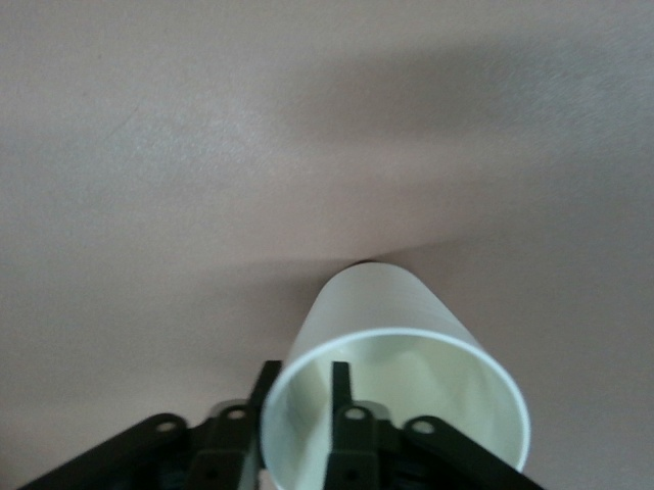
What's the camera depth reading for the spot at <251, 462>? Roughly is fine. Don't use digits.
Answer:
one hundred one millimetres
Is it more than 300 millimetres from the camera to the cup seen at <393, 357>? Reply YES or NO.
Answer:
NO
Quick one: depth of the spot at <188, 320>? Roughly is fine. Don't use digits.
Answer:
one hundred ninety-nine millimetres
